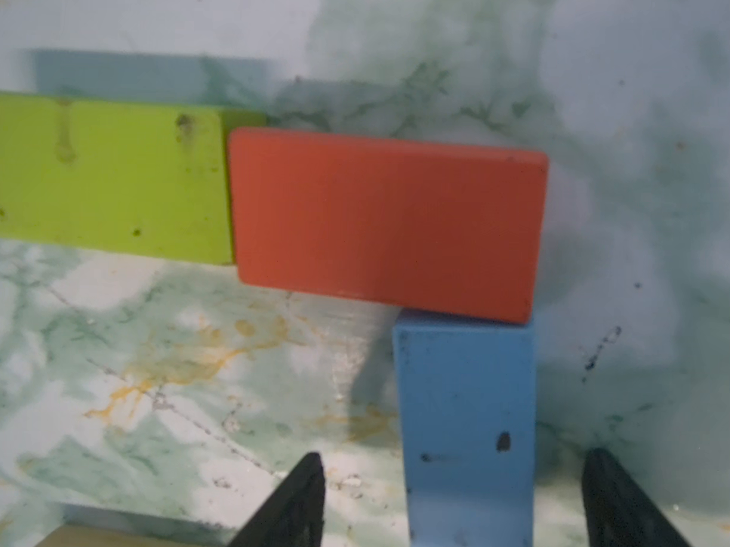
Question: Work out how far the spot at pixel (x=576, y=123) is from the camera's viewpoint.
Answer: 2.8 inches

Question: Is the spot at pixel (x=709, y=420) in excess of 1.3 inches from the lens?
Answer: yes

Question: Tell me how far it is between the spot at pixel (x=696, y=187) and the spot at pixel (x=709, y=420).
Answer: 2.0 inches

